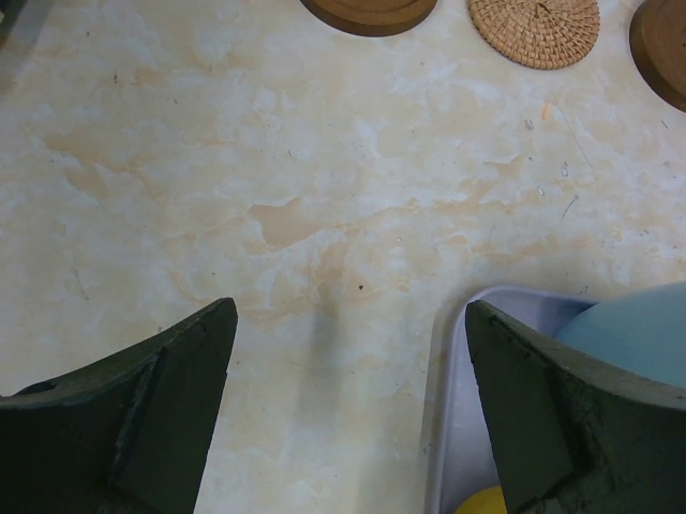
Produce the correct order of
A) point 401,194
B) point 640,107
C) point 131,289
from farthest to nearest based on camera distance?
point 640,107, point 401,194, point 131,289

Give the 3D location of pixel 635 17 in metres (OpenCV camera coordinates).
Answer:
(0.213, -0.179, 0.308)

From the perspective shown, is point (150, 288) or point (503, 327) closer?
point (503, 327)

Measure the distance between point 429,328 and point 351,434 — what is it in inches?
2.88

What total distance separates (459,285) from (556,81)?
0.166 meters

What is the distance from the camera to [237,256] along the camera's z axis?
0.778 feet

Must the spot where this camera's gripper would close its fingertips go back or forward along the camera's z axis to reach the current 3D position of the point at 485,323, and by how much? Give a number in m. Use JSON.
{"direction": "back", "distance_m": 0.021}

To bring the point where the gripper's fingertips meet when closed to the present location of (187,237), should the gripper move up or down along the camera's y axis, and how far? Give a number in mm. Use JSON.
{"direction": "up", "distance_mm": 31}

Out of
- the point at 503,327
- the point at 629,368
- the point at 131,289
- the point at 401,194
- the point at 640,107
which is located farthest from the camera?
the point at 640,107

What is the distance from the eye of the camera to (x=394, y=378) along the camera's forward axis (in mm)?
234

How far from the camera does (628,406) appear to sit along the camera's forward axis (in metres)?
0.062

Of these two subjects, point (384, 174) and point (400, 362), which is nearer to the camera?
point (400, 362)

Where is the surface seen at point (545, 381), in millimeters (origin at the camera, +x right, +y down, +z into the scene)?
(42, 26, 88)

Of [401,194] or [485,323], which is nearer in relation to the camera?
[485,323]

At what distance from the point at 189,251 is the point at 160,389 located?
6.03 inches

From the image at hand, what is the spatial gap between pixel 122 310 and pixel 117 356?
145 millimetres

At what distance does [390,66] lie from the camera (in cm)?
27.5

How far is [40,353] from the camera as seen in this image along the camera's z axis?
214mm

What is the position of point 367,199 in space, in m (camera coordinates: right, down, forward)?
(0.011, -0.035, 0.254)

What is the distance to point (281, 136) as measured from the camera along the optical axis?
25.5cm

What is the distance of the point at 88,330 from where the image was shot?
0.219m

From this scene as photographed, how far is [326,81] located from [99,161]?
14.4cm

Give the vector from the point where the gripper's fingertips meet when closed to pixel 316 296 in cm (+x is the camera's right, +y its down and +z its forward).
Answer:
(-1.9, 0.3, 8.9)

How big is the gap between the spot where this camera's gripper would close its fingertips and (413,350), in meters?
0.103

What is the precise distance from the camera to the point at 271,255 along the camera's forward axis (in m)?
0.240

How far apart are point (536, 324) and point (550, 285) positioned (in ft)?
0.093

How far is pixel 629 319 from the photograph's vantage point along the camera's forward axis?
0.601 ft
